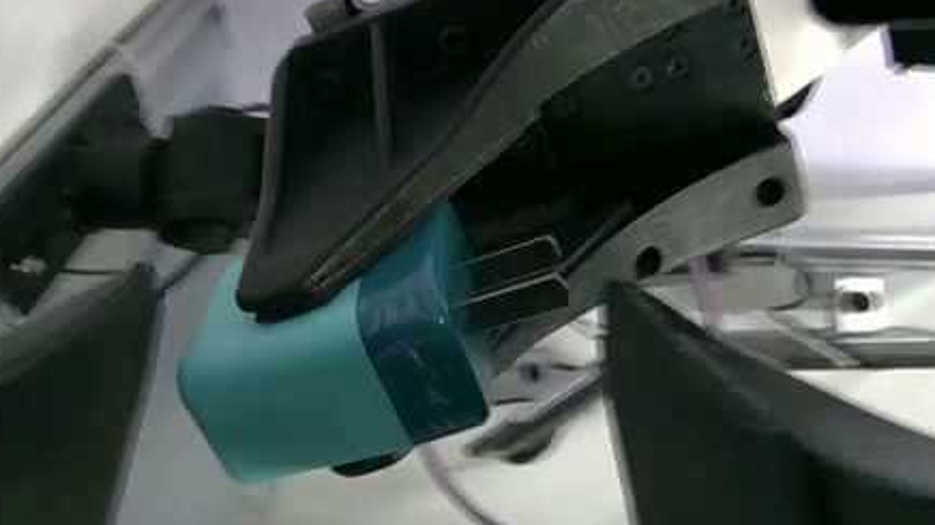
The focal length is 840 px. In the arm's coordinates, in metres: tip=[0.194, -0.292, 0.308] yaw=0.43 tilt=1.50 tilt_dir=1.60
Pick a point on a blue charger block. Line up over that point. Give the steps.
Blue charger block: pixel (378, 373)
Spot straight below the gripper: (377, 291)
Error right in the picture ≈ -0.020 m
Error up in the picture ≈ -0.016 m
Picture right, in the arm's axes = (cos(yaw), sin(yaw)) = (cos(0.43), sin(0.43)) = (0.909, 0.417)
Picture up, in the arm's axes = (-sin(yaw), cos(yaw)) = (-0.417, 0.909)
Move = error right * picture right + error up * picture up = -0.020 * (0.909, 0.417) + (-0.016) * (-0.417, 0.909) = (-0.012, -0.023) m
Target = tip + move = (0.194, -0.292) + (-0.012, -0.023) = (0.182, -0.315) m
Distance to move = sqrt((-0.012)^2 + (-0.023)^2) = 0.026 m
Lined up before moving (within 0.02 m)? 0.026 >= 0.02, so no
